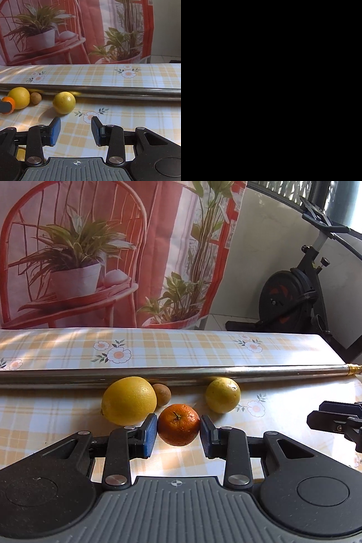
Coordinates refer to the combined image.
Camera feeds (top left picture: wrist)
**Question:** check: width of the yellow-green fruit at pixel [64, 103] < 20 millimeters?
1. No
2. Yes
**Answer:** 1.

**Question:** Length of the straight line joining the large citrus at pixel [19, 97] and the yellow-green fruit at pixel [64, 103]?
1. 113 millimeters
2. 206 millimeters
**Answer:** 1.

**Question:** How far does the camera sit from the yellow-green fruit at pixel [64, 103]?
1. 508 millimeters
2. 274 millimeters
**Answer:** 2.

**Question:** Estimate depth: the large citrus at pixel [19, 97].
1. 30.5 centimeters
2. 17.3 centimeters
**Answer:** 1.

